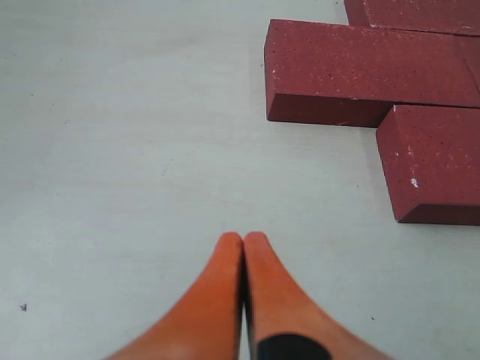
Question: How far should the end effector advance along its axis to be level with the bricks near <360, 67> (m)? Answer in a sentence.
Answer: The along-axis distance from the fingertips to the bricks near <360, 67> works out to 0.335 m.

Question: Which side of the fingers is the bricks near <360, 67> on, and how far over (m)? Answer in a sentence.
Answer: Seen from the wrist camera, the bricks near <360, 67> is offset from the fingertips by 0.137 m to the right.

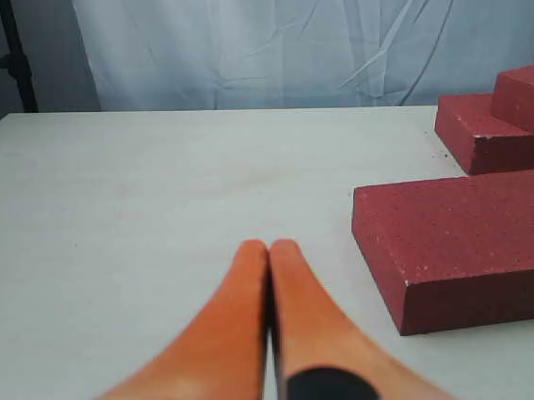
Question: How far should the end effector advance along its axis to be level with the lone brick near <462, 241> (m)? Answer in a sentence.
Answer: The along-axis distance from the fingertips to the lone brick near <462, 241> works out to 0.194 m.

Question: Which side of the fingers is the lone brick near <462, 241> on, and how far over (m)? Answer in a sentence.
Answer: Seen from the wrist camera, the lone brick near <462, 241> is offset from the fingertips by 0.143 m to the right.

